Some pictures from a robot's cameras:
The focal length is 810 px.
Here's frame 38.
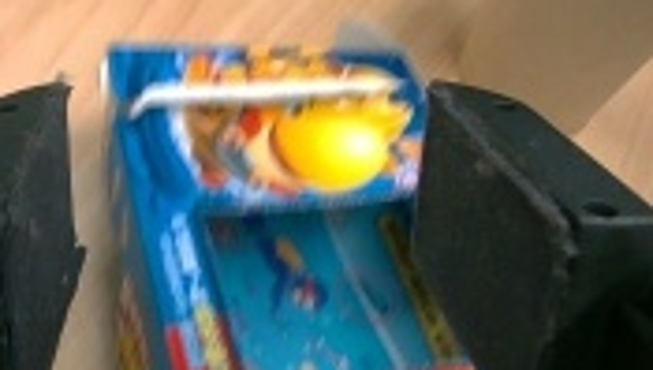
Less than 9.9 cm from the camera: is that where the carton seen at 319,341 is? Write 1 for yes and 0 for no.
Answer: 0
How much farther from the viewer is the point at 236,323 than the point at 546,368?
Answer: 9.5 cm.
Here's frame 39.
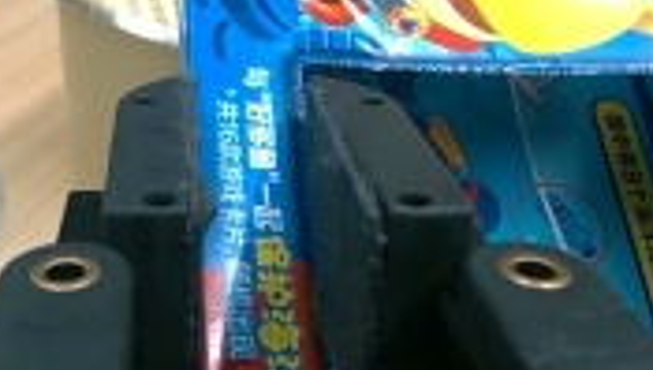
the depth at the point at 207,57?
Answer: 12.6 cm.
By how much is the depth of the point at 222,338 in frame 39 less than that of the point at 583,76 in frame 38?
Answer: 19.5 cm.
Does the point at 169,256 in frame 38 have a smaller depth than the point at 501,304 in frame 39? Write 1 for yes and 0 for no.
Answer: 0
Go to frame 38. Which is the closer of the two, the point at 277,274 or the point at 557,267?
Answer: The point at 557,267.
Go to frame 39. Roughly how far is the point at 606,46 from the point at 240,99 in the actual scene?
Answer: 7.4 cm.
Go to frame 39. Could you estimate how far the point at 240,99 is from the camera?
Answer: 12.3 cm.
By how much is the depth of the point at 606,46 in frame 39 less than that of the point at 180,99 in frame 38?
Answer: 4.5 cm.
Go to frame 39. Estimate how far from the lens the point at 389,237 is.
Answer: 8.2 cm.
